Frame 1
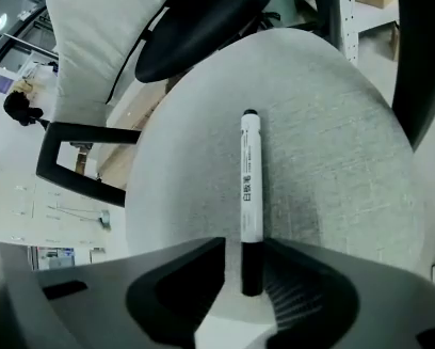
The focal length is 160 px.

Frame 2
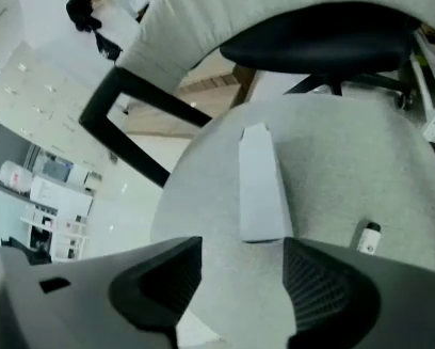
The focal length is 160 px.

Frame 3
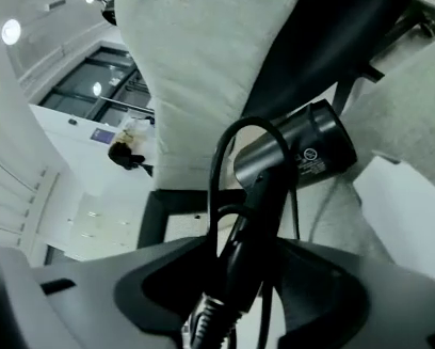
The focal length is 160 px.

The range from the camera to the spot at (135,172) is 273.4 centimeters.
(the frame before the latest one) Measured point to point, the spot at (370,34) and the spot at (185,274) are 37.6 centimeters apart.
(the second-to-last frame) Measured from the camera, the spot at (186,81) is 100.5 centimeters away.
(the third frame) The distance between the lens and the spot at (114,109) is 359.3 centimeters.
